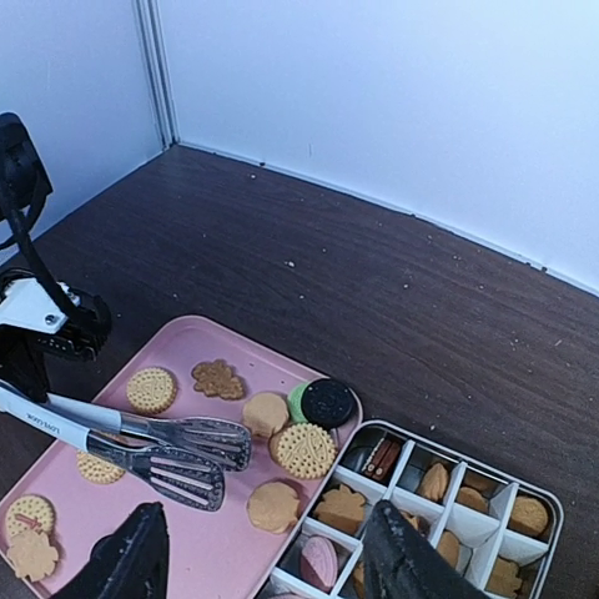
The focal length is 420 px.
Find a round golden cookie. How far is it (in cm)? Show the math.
Pixel: (152, 389)
Edges: (130, 401), (174, 379)
Span in the image = sqrt((174 - 130)^2 + (401 - 379)^2) = 49 px
True span: about 4.6 cm
Depth = focal length * true span / span in the image = 420 * 4.6 / 49 = 39.4 cm
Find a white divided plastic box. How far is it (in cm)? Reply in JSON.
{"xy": [484, 535], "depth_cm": 24.4}
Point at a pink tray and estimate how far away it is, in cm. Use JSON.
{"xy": [224, 558], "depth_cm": 28.0}
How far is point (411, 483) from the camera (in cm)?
28.7
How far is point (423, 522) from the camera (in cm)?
26.0
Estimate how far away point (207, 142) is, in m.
0.754
